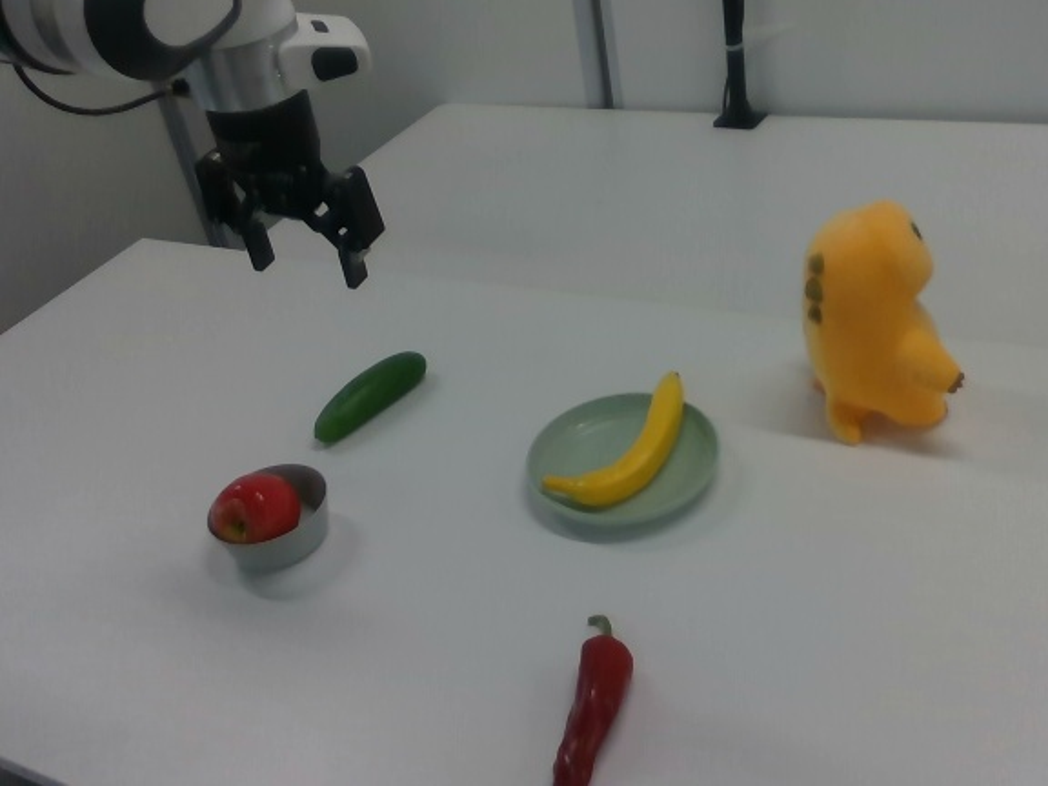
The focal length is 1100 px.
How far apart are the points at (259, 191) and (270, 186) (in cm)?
0.9
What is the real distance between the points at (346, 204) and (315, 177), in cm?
3.5
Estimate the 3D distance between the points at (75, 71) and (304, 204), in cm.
20.0
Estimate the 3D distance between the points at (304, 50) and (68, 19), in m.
0.168
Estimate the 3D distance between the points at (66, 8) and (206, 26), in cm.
8.0
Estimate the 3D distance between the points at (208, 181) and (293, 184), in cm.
8.4
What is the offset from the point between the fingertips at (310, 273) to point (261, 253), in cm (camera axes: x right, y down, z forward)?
-4.2, -1.7, 0.4
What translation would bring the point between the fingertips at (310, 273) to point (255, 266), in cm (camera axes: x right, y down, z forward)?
-4.7, -0.6, 0.5
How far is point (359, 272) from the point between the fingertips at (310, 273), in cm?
5.9
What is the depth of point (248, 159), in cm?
81.0
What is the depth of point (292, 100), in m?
0.813
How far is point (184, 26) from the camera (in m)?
0.677
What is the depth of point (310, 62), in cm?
78.5
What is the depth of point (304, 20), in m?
0.805
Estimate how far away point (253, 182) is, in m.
0.860
